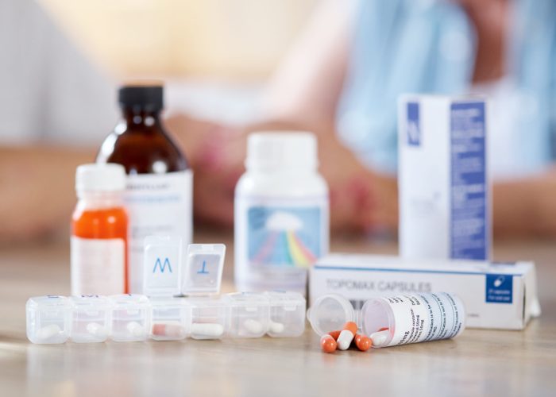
1. Tell me if the white pill bottle seen at (280, 213) would slide into a 8 cm opening without touching the sides.
Yep.
2. which is bigger between the capsule box seen at (457, 278) and the white bottle cap seen at (282, 150)
capsule box
3. For this photo, is the pill organizer seen at (164, 317) or the white bottle cap seen at (282, 150) closer to the camera?
pill organizer
4. How far into the scene is the capsule box seen at (457, 278), counting from the camera in centimeters? Number only.
82.1
5. What distance separates the capsule box seen at (457, 278) from the white pill bottle seen at (280, 213) in centimeters? Number only.
12.9
